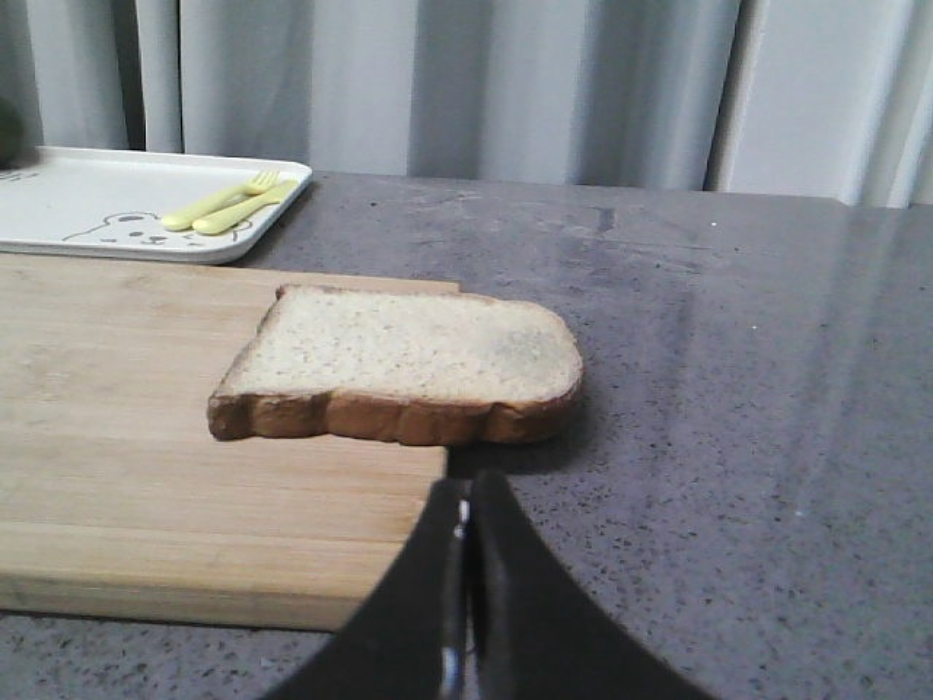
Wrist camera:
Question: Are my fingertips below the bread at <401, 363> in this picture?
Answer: Yes.

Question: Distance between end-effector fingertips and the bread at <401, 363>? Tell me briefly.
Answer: Something like 0.170 meters.

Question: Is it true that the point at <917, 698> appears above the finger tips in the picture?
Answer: No.

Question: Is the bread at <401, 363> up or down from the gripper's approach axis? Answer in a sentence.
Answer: The gripper should go down.

